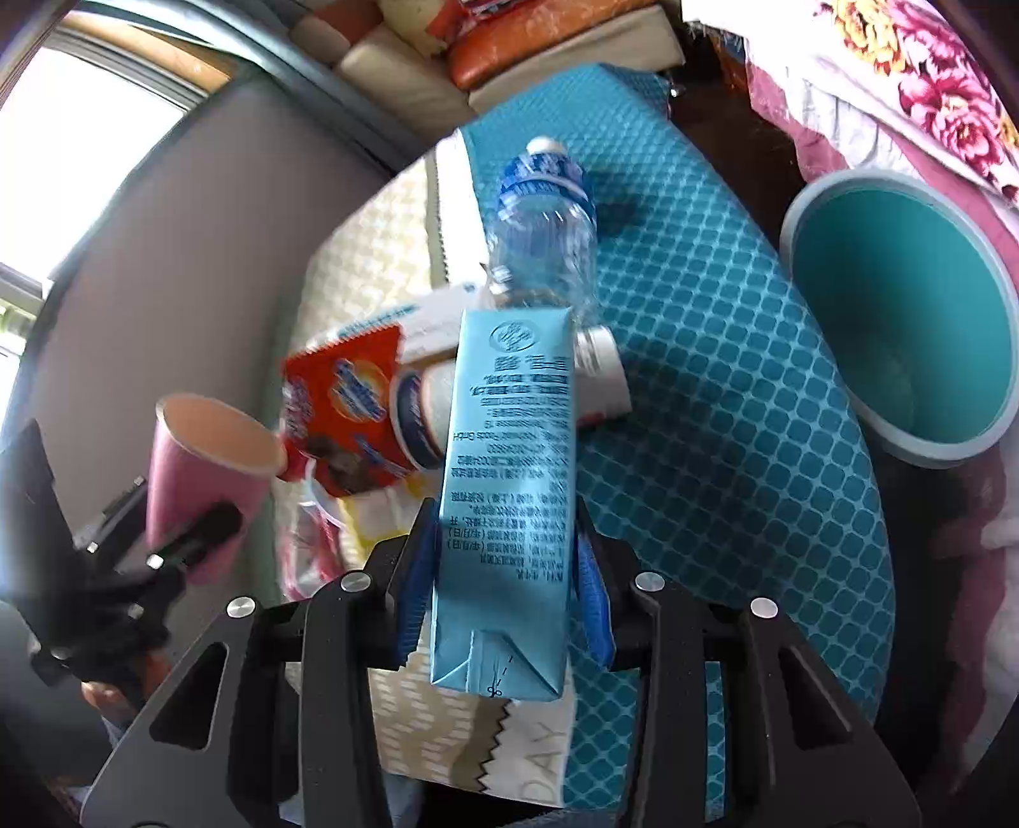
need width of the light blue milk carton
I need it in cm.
about 3.8 centimetres

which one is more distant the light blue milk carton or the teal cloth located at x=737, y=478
the teal cloth

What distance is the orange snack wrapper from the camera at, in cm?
about 19.0 centimetres

